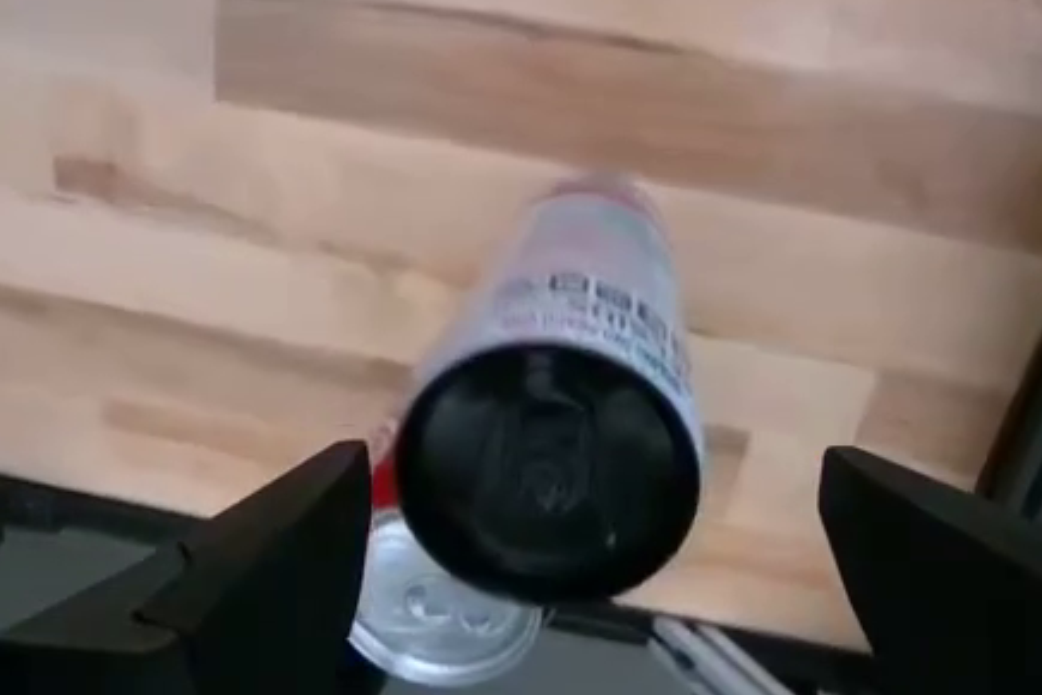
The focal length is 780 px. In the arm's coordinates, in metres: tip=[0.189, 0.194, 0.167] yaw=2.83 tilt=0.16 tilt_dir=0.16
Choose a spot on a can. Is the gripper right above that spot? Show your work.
Can: at (564, 399)
Where the gripper would land: (628, 386)
Offset right in the picture ≈ -0.011 m
Offset up in the picture ≈ -0.004 m
Picture right, in the arm's axes = (cos(yaw), sin(yaw)) = (cos(2.83), sin(2.83)) = (-0.952, 0.307)
Picture up, in the arm's axes = (-sin(yaw), cos(yaw)) = (-0.307, -0.952)
Move = offset right * picture right + offset up * picture up = -0.011 * (-0.952, 0.307) + (-0.004) * (-0.307, -0.952) = (0.012, 0.000) m
New position = tip + move = (0.189, 0.194) + (0.012, 0.000) = (0.201, 0.194) m
Length of the move = sqrt(0.012^2 + 0.000^2) = 0.012 m
Lined up (within 0.02 m)? 0.012 < 0.02, so yes
